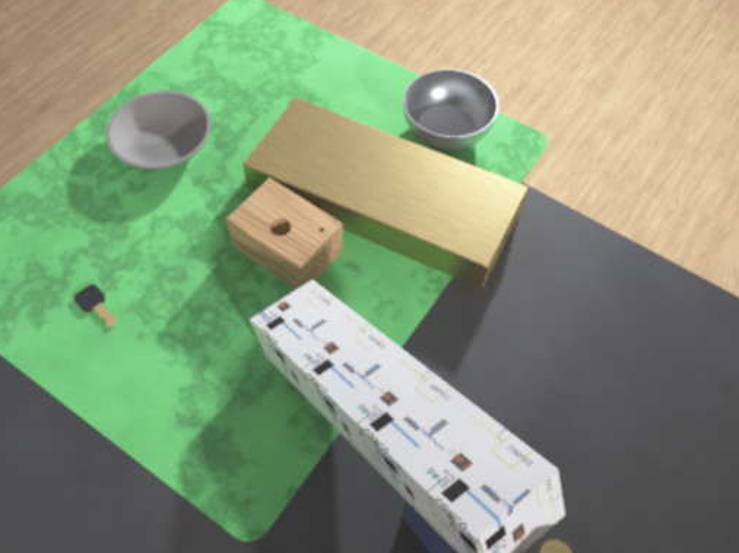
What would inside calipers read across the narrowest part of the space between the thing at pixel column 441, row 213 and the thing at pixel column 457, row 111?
0.5 inches
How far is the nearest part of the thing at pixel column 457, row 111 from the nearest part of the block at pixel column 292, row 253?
4.7 inches
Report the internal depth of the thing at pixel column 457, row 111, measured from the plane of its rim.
1.2 inches
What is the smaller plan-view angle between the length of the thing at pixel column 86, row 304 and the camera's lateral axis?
46 degrees
